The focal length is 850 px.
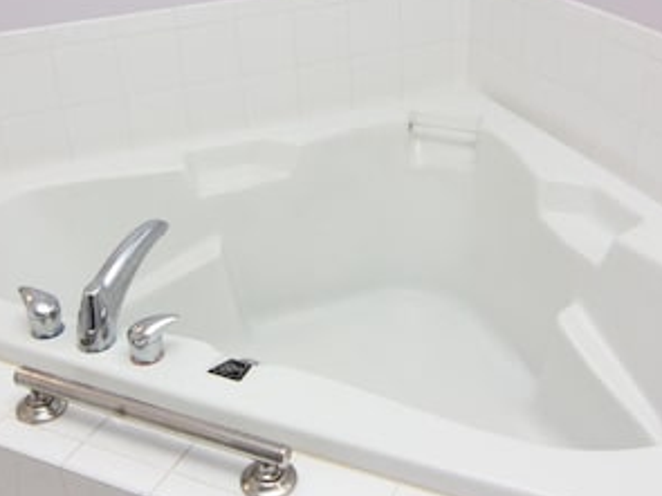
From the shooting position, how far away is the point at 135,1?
1.93 meters

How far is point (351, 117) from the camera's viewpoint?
216cm

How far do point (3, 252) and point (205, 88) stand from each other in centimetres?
61

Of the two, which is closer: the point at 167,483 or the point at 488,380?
the point at 167,483

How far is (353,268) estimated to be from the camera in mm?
2216

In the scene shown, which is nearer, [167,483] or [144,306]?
[167,483]

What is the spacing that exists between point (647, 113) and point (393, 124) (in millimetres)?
659

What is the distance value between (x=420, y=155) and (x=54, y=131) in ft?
2.94

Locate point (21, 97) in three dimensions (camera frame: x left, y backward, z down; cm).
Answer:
(71, -192, -34)

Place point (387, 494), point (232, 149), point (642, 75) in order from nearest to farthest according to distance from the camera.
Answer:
point (387, 494)
point (642, 75)
point (232, 149)

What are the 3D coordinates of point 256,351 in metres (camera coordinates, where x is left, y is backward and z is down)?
(0.18, -2.05, 0.24)

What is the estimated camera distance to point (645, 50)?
5.45ft

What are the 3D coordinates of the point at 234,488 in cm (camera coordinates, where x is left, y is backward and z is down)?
(13, -115, 32)

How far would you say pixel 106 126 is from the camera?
6.62ft

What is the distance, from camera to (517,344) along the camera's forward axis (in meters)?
2.00

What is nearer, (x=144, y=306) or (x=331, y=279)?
(x=144, y=306)

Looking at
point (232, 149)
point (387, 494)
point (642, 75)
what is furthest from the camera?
point (232, 149)

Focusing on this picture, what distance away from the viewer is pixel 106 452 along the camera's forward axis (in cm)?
123

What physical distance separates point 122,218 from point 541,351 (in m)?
1.00

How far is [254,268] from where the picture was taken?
2.11m

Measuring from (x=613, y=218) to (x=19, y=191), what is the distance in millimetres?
1276

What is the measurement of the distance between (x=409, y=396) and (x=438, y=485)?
799 millimetres

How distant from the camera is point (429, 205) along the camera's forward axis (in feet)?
7.13
